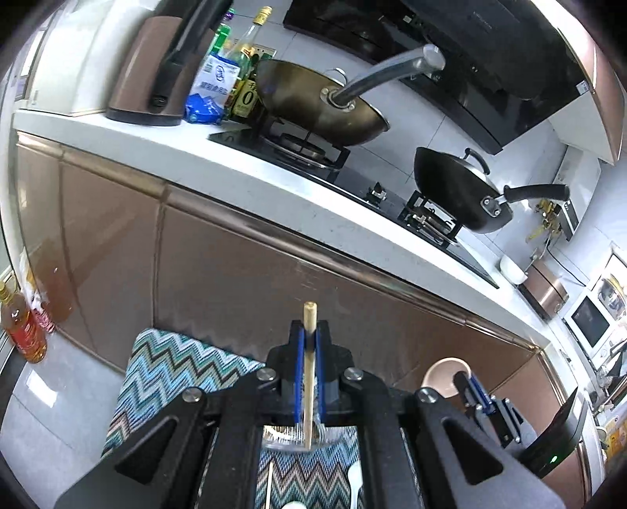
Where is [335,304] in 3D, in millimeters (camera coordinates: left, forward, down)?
(-38, 365, 63)

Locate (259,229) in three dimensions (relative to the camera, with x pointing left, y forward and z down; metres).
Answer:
(0.063, 0.293, -0.042)

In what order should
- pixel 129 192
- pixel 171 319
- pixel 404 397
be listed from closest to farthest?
pixel 404 397 < pixel 129 192 < pixel 171 319

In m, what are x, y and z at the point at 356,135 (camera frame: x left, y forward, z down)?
(-0.095, 0.445, -0.267)

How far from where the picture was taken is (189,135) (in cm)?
28.6

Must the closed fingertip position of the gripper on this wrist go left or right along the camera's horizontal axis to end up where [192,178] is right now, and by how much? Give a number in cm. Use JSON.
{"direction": "left", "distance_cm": 13.9}

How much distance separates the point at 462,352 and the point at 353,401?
0.559 m

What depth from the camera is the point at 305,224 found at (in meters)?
0.283

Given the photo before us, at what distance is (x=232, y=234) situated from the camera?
29.7cm

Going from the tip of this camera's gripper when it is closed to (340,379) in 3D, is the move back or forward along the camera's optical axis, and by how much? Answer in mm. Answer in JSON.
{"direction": "back", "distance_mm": 53}

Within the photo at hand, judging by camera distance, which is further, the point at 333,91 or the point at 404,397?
the point at 333,91

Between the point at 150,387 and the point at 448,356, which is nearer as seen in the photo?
the point at 150,387

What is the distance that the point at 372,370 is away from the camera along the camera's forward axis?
483 millimetres

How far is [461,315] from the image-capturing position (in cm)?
39.0

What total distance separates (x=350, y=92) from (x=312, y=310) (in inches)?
12.85

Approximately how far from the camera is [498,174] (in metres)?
0.762

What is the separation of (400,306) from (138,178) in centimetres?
43.7

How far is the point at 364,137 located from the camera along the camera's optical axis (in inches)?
17.97

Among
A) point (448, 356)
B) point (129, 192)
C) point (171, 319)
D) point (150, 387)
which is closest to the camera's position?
point (129, 192)

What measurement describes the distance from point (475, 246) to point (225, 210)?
3.682 ft

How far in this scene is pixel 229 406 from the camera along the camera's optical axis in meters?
0.061

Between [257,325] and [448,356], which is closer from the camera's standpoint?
[257,325]

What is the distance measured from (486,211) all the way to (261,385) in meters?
0.551

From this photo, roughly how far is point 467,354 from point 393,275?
0.376 metres

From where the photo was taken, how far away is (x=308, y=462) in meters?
0.312

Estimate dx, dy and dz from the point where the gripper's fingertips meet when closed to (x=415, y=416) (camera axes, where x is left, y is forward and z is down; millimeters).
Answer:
(-34, -70, 15)

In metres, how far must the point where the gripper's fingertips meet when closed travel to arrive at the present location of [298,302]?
0.234
